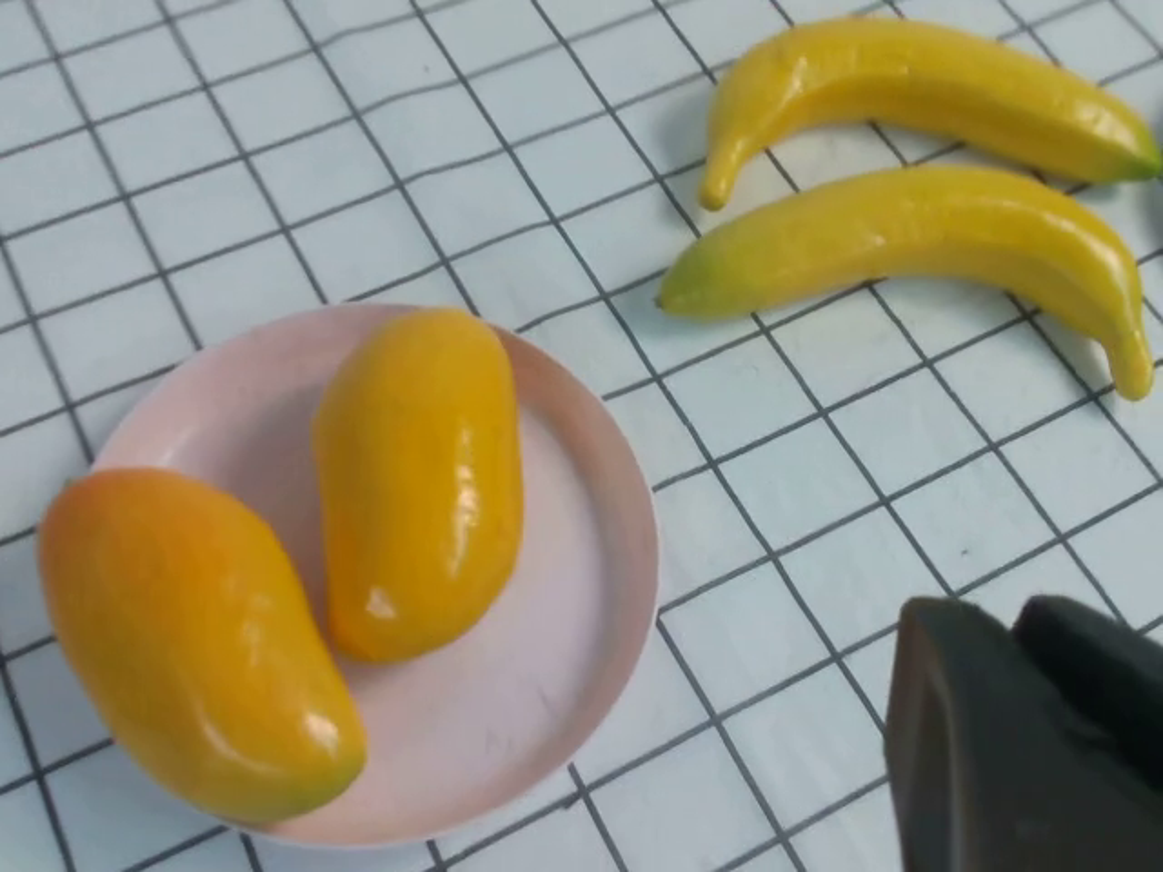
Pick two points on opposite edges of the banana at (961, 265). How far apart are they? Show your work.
Physical size ≈ 14.9 cm
Endpoints: (726, 222), (1142, 299)
Apparent size = √((1142 − 726)² + (299 − 222)²) = 423 px
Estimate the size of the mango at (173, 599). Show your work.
Physical size ≈ 11.0 cm
Endpoints: (116, 470), (272, 820)
Apparent size = √((272 − 116)² + (820 − 470)²) = 383 px
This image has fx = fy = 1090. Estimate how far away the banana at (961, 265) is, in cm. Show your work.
Depth = focal length × physical size ÷ apparent size = 1090 × 14.9 ÷ 423 = 38.4 cm
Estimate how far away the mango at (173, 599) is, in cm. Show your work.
Depth = focal length × physical size ÷ apparent size = 1090 × 11.0 ÷ 383 = 31.3 cm
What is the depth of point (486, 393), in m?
0.34
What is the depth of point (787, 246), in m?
0.40
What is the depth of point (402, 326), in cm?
34.9
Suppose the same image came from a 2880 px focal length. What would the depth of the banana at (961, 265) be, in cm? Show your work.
Depth = focal length × physical size ÷ apparent size = 2880 × 14.9 ÷ 423 = 101.4 cm
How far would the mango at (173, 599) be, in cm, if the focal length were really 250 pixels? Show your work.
Depth = focal length × physical size ÷ apparent size = 250 × 11.0 ÷ 383 = 7.2 cm
